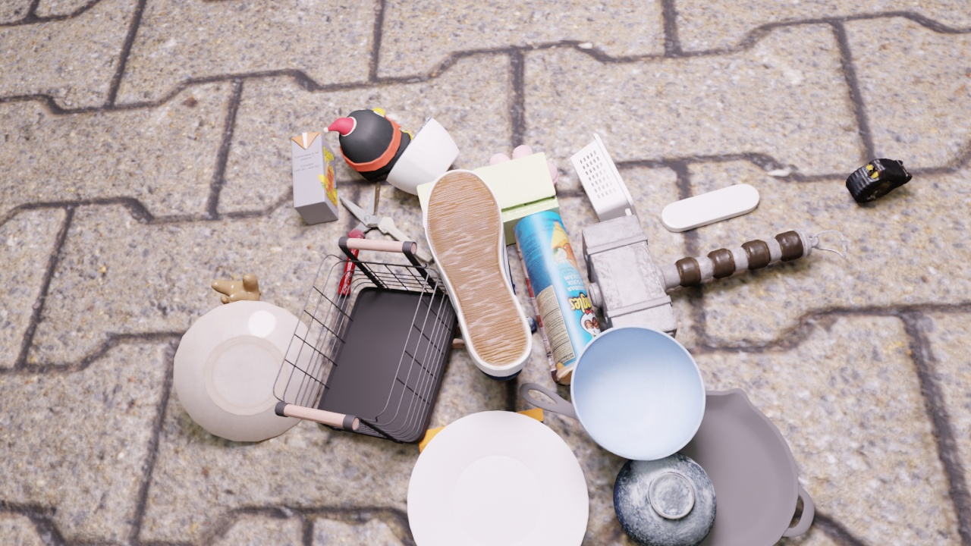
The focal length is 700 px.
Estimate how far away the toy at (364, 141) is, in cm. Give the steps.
Endpoints: (333, 121), (392, 168)
True span ≈ 11.5 cm
Span in pixels = √((392 - 333)² + (168 - 121)²) = 75 px
Depth = focal length × true span / span in pixels = 700 × 11.5 / 75 = 107.3 cm
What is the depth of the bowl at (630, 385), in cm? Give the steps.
Endpoints: (570, 391), (706, 391)
True span ≈ 15.5 cm
Span in pixels = 706 - 570 = 136 px
Depth = focal length × true span / span in pixels = 700 × 15.5 / 136 = 79.8 cm
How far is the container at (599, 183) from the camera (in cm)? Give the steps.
Endpoints: (594, 134), (635, 215)
True span ≈ 12.7 cm
Span in pixels = √((635 - 594)² + (215 - 134)²) = 91 px
Depth = focal length × true span / span in pixels = 700 × 12.7 / 91 = 97.7 cm
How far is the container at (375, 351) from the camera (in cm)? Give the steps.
Endpoints: (404, 242), (345, 431)
True span ≈ 25.3 cm
Span in pixels = √((404 - 345)² + (431 - 242)²) = 198 px
Depth = focal length × true span / span in pixels = 700 × 25.3 / 198 = 89.4 cm
